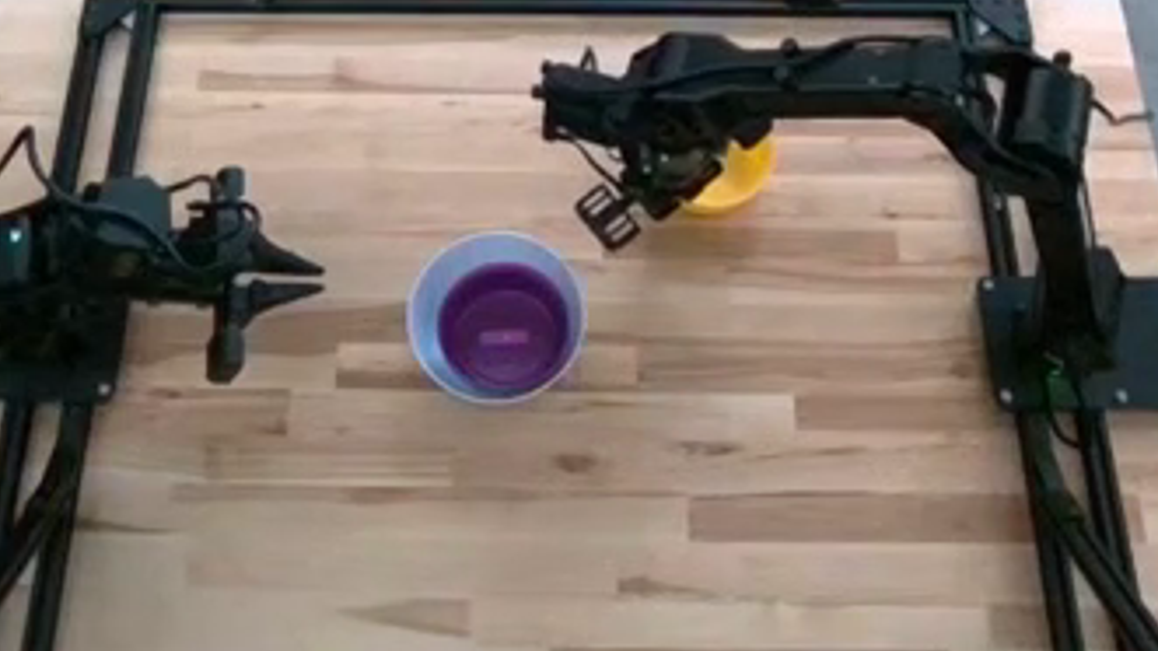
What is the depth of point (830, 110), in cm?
77.2
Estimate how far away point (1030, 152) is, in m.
0.720
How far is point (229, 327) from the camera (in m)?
0.905
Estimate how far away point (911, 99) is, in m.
0.720
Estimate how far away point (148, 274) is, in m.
0.899
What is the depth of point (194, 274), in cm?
88.9
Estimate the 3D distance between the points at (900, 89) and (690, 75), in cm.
15.2
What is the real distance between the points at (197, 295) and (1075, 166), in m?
0.668
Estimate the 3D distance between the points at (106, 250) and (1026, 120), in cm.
65.3
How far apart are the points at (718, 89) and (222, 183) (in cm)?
43.9
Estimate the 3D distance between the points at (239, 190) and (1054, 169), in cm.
63.7
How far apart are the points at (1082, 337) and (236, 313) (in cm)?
69.7
